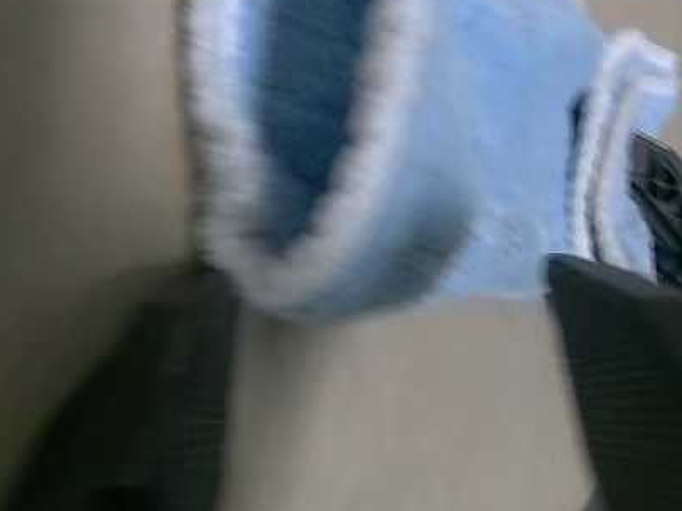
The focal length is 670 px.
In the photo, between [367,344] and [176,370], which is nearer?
[176,370]

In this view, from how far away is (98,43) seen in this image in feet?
0.27

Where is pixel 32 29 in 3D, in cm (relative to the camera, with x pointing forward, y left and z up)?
(7.5, 3.6, 2.6)

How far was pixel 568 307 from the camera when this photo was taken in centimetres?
9.5

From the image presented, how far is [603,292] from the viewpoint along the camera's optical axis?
0.288 feet

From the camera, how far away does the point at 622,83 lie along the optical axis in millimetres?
232

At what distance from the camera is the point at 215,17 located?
0.09 m

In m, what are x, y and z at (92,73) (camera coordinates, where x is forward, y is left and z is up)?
(0.081, 0.031, 0.023)

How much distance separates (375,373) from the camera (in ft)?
0.49

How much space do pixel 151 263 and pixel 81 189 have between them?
0.045 feet

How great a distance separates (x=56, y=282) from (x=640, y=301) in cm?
6.9

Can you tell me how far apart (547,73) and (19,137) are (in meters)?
0.14

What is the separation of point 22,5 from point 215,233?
3.8 centimetres

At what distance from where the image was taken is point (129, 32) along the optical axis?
0.276 feet

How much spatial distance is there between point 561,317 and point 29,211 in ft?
0.24

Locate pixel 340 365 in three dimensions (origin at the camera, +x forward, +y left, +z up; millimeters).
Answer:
(136, 0, -22)

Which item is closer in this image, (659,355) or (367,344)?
(659,355)

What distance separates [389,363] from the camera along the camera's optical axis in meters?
0.15

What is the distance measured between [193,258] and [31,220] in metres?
0.02

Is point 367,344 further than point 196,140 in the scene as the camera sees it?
Yes

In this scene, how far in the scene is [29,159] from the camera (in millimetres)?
76
